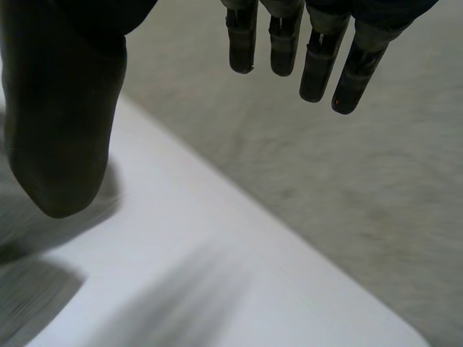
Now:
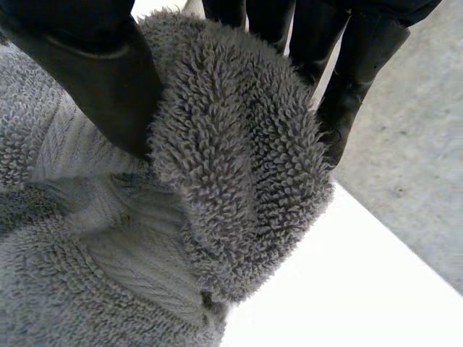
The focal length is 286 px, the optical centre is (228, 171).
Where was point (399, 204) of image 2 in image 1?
[290, 202]
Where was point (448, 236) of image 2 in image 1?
[327, 224]
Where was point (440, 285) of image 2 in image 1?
[322, 265]
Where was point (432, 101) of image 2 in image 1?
[303, 116]
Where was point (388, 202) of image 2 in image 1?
[282, 202]
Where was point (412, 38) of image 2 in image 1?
hidden
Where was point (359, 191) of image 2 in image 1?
[259, 195]
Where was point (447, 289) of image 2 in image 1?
[328, 267]
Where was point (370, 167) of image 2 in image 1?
[265, 174]
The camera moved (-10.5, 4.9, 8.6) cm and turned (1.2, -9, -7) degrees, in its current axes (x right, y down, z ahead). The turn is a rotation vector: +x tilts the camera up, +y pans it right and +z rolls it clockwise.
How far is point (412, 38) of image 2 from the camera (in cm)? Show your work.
Match in image 1: hidden, so can't triangulate
Depth by eye ≈ 55.2 cm
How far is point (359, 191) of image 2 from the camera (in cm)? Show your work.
Match in image 1: (259, 195)
Lens distortion: small
Corrected for the turn = (259, 195) rotated by (-1.2, 9, 7) degrees = (302, 208)
Shift in x = 302 − 359 = -57 px
Pixels from centre = 302 − 228 = 74 px
Depth = (focal length × move right − pixels from centre × move ahead) / shift = (286 × (-10.5) − 74 × 8.6) / (-57) = (-3003 − 636.4) / (-57) = -3639.4 / (-57) = 63.8 cm
